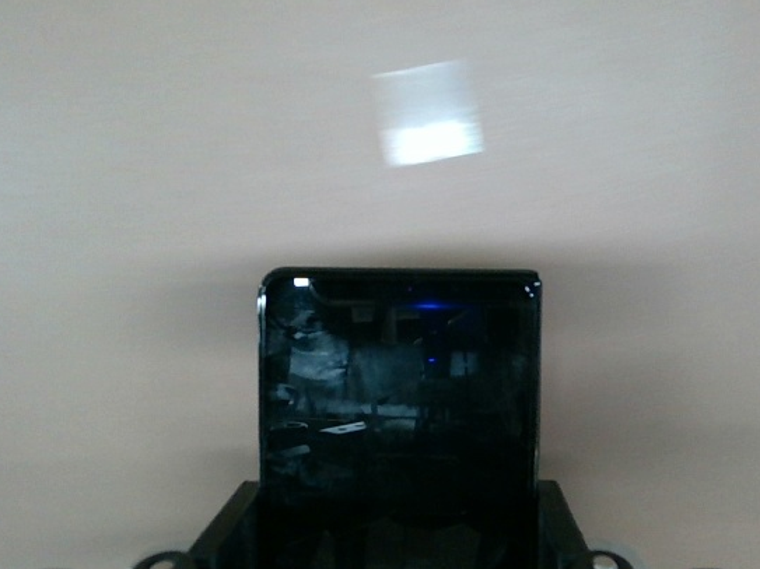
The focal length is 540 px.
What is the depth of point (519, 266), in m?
0.18
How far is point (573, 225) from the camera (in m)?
0.17
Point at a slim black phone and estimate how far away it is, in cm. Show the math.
Position in the image: (402, 373)
Edge pixels: (261, 447), (536, 447)
Apparent size = 536 - 261 = 275 px
Real size ≈ 6.8 cm
Distance = focal length × real size / apparent size = 540 × 6.8 / 275 = 13.4 cm
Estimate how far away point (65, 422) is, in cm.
19.1
